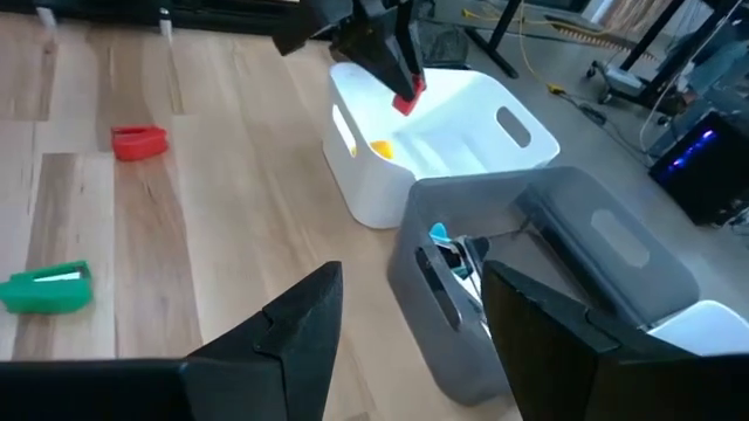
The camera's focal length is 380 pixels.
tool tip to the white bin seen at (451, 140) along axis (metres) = 0.351
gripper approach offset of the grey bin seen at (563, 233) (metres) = 0.232
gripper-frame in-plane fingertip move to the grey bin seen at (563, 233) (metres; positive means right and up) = [+0.161, -0.089]
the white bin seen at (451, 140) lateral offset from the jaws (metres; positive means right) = +0.070
